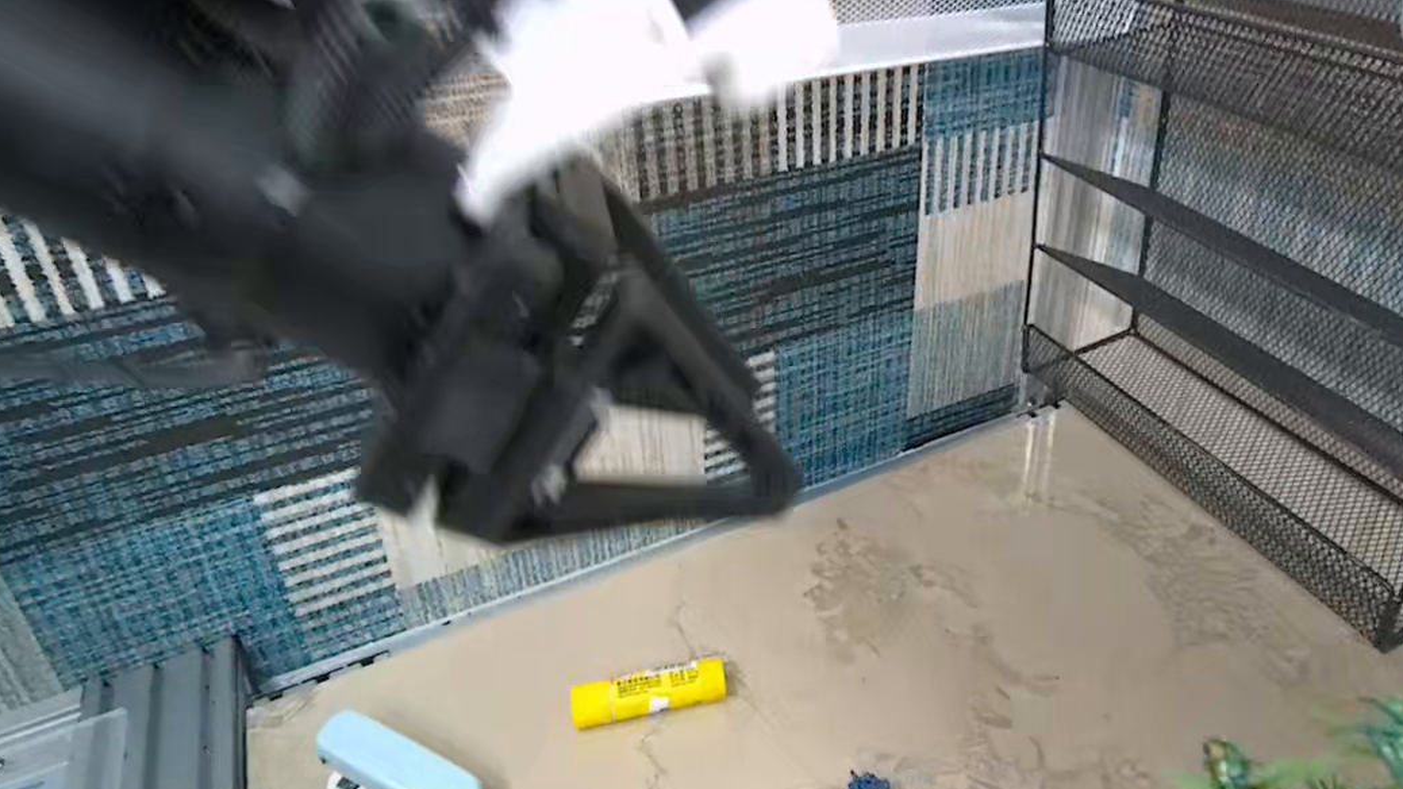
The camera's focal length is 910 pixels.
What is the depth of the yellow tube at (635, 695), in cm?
57.4
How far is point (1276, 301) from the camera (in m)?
0.664
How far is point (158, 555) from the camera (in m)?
0.608
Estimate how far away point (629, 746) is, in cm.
57.3
